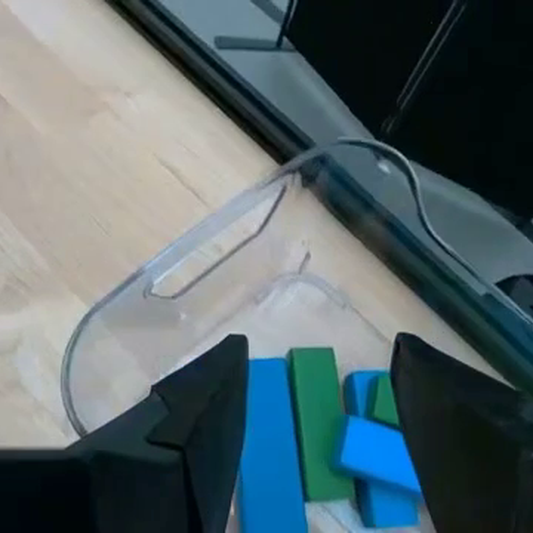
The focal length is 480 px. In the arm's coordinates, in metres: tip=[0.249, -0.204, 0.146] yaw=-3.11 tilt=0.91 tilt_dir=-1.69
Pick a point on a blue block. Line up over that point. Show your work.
Blue block: pixel (270, 496)
Going straight down, the gripper lands at: (245, 458)
Offset right in the image ≈ 0.010 m
Offset up in the image ≈ -0.018 m
Image right, in the arm's axes = (cos(yaw), sin(yaw)) = (cos(-3.11), sin(-3.11)) = (-1.000, -0.032)
Image up, in the arm's axes = (-sin(yaw), cos(yaw)) = (0.032, -1.000)
Move = offset right × image right + offset up × image up = 0.010 × (-1.000, -0.032) + (-0.018) × (0.032, -1.000) = (-0.011, 0.018) m
Goal = tip + move = (0.249, -0.204) + (-0.011, 0.018) = (0.238, -0.186) m
Distance to move = √((-0.011)² + 0.018²) = 0.021 m
Already lined up (within 0.02 m)? 0.021 ≥ 0.02, so no
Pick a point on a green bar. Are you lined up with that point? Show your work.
Green bar: pixel (313, 367)
Going straight down, the gripper lands at: (245, 458)
Offset right in the image ≈ 0.031 m
Offset up in the image ≈ 0.043 m
Image right, in the arm's axes = (cos(yaw), sin(yaw)) = (cos(-3.11), sin(-3.11)) = (-1.000, -0.032)
Image up, in the arm's axes = (-sin(yaw), cos(yaw)) = (0.032, -1.000)
Move = offset right × image right + offset up × image up = 0.031 × (-1.000, -0.032) + 0.043 × (0.032, -1.000) = (-0.030, -0.044) m
Goal = tip + move = (0.249, -0.204) + (-0.030, -0.044) = (0.219, -0.248) m
Distance to move = √((-0.030)² + (-0.044)²) = 0.053 m
Lined up (within 0.02 m)? 0.053 ≥ 0.02, so no
